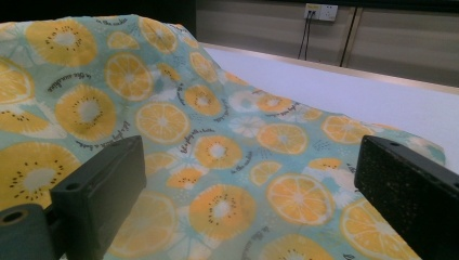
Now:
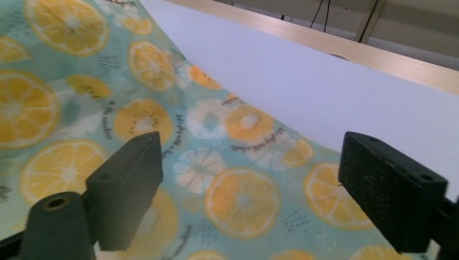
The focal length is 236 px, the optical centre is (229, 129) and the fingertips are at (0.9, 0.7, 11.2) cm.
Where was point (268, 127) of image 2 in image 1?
[288, 102]
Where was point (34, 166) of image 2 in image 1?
[141, 113]
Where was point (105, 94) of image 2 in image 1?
[177, 79]
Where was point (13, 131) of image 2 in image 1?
[129, 90]
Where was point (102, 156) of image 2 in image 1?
[182, 113]
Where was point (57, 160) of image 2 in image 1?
[154, 113]
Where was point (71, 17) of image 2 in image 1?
[159, 31]
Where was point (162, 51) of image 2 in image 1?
[207, 60]
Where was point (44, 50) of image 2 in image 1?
[147, 45]
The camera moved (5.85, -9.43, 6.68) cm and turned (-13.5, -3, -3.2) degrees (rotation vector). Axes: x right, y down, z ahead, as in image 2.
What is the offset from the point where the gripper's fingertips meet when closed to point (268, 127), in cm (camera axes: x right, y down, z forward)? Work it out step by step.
Match in image 1: (288, 102)
Lens distortion: small
Without the rotation = (288, 102) rotated by (13.5, 3, 3.2) degrees = (308, 46)
Parallax in y = 46 - 127 = -81 px
Pixels from centre = 46 - 129 = -83 px
Depth = (focal length × move down - pixels from centre × move ahead) / parallax = (236 × (-9.43) - (-83) × 6.68) / (-81) = (-2225.48 - (-554.44)) / (-81) = -1671.04 / (-81) = 20.6 cm
Right of the camera = (x - centre x) × depth / focal length = (268 - 229) × 20.6 / 236 = 3.4 cm
Down from the camera = (y - centre y) × depth / focal length = (127 - 129) × 20.6 / 236 = -0.2 cm
From the fingertips = (right, down, depth) - fingertips = (3.4, -0.2, 20.6) - (0.9, 0.7, 11.2) = (2.5, -0.9, 9.4) cm
Between the fingers? no
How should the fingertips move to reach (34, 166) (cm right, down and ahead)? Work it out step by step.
Match in image 1: (141, 113)
Lens distortion: small
Without the rotation = (141, 113) rotated by (13.5, 3, 3.2) degrees = (154, 51)
Parallax in x = 154 - 34 = 120 px
Pixels from centre = 154 - 229 = -75 px
Depth = (focal length × move right - pixels from centre × move ahead) / parallax = (236 × 5.85 - (-75) × 6.68) / 120 = (1380.6 - (-501)) / 120 = 1881.6 / 120 = 15.7 cm
Right of the camera = (x - centre x) × depth / focal length = (34 - 229) × 15.7 / 236 = -13.0 cm
Down from the camera = (y - centre y) × depth / focal length = (166 - 129) × 15.7 / 236 = 2.5 cm
From the fingertips = (right, down, depth) - fingertips = (-13.0, 2.5, 15.7) - (0.9, 0.7, 11.2) = (-13.9, 1.8, 4.5) cm
Between the fingers? no
